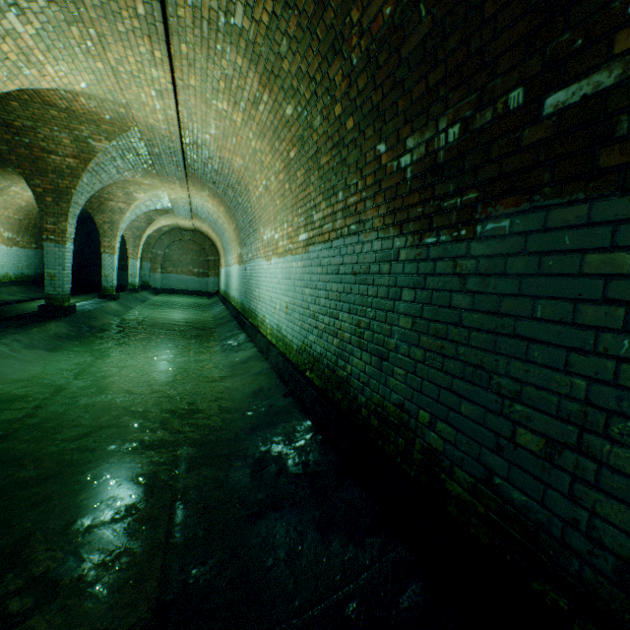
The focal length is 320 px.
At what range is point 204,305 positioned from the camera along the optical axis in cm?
1716

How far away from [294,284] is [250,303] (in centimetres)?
423

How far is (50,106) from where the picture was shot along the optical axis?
20.2 ft

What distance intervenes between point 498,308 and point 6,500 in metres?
3.70

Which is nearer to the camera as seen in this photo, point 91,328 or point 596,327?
point 596,327

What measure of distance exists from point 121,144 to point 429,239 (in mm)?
8276

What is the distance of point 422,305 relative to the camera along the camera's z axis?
2.00 m

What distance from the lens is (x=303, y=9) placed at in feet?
8.71

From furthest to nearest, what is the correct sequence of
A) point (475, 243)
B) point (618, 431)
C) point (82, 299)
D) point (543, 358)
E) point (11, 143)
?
1. point (82, 299)
2. point (11, 143)
3. point (475, 243)
4. point (543, 358)
5. point (618, 431)

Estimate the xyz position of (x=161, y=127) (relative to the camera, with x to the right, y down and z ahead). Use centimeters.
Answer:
(-310, -380, 638)

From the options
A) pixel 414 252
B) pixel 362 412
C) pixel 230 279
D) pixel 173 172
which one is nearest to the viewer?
pixel 414 252

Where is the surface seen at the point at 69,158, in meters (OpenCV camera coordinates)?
(-5.69, -3.61, 7.29)

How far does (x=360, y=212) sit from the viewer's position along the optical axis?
2.79m

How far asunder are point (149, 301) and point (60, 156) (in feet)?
32.4

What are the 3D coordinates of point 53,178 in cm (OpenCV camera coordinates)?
(-622, -324, 750)

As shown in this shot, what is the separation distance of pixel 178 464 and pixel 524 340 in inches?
116

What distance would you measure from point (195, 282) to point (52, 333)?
17251 millimetres

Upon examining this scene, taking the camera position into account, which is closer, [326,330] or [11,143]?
[326,330]

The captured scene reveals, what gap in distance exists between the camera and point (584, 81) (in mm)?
1166

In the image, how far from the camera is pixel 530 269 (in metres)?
1.35

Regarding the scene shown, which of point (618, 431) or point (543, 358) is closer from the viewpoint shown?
point (618, 431)

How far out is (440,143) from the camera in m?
1.86

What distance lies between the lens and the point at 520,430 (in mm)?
1371
